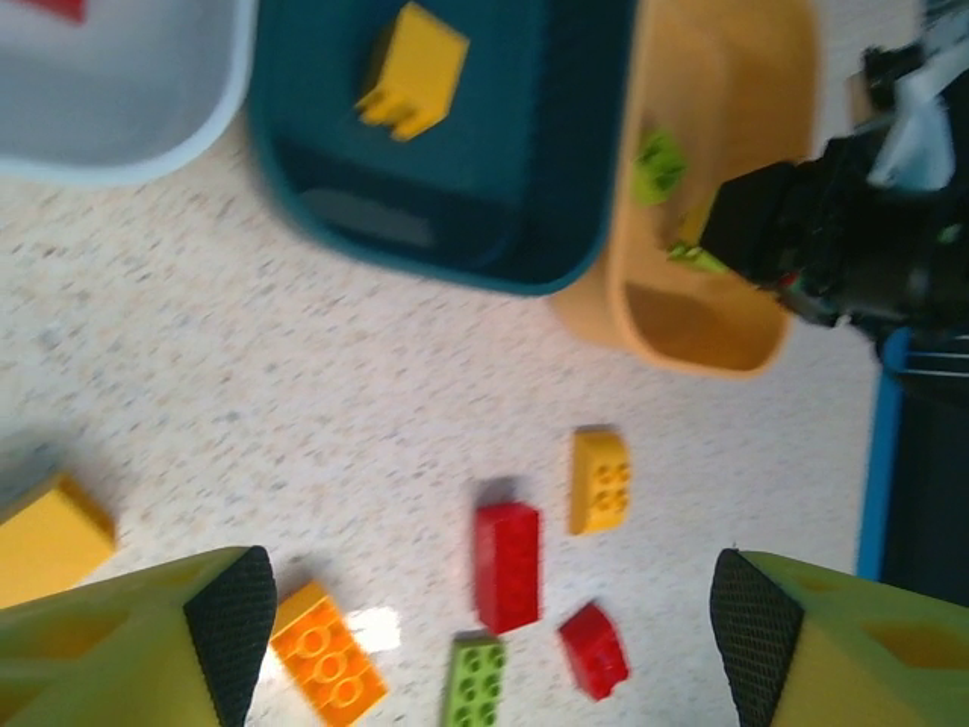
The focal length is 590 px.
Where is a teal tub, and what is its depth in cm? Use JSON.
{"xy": [454, 227], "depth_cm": 30.4}
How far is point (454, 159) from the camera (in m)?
0.302
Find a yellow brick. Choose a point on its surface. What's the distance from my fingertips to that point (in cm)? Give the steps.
Where the fingertips would meet: at (492, 579), depth ≈ 9.3 cm
Yellow brick: at (412, 68), depth ≈ 25.2 cm
Ahead = object depth - fingertip depth = 25.2 - 9.3 = 15.9 cm
Right of the fingertips ≈ -3.2 cm
Down from the fingertips ≈ -16.1 cm
Straight-line distance = √(ahead² + right² + down²) = √(15.9² + (-3.2)² + (-16.1)²) = 22.9 cm
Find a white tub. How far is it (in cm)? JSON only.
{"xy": [137, 106], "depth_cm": 22.7}
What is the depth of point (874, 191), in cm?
25.8
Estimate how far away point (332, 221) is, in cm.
27.0
